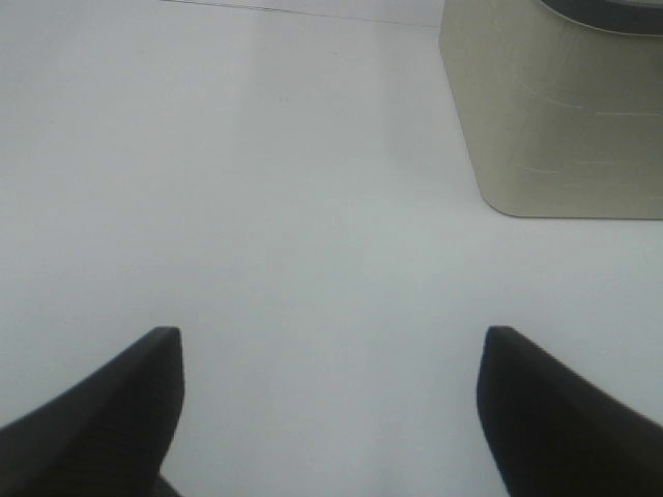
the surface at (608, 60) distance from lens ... 13 inches
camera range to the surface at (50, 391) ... 14 inches
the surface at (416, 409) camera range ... 14 inches
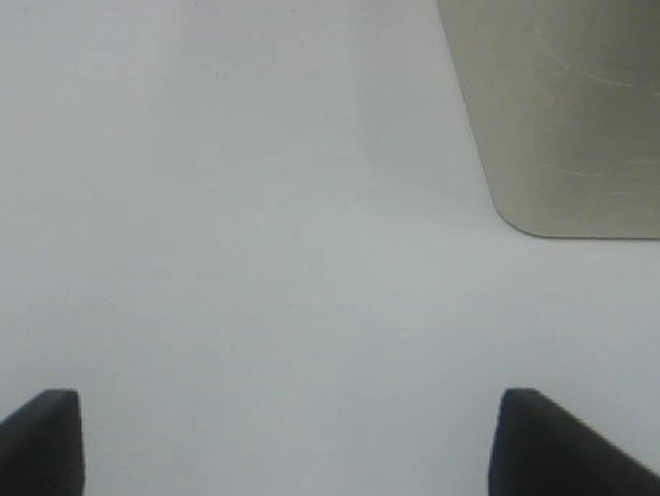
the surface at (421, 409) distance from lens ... 15 inches
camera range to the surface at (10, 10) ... 23 inches
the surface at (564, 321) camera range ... 17 inches
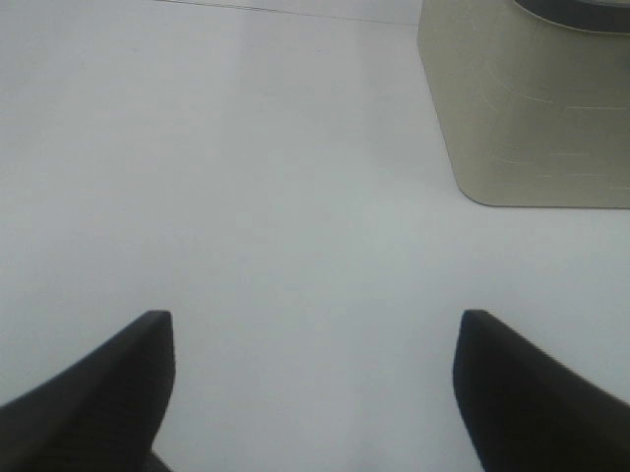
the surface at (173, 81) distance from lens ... 22 inches
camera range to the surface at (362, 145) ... 20 inches
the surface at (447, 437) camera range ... 13 inches
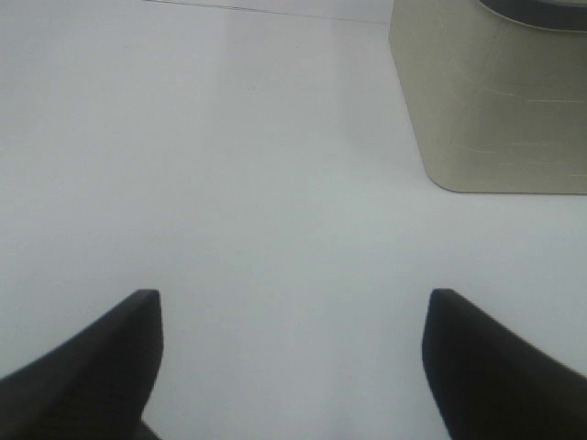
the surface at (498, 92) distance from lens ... 14 inches
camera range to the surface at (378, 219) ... 17 inches
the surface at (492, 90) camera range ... 14 inches
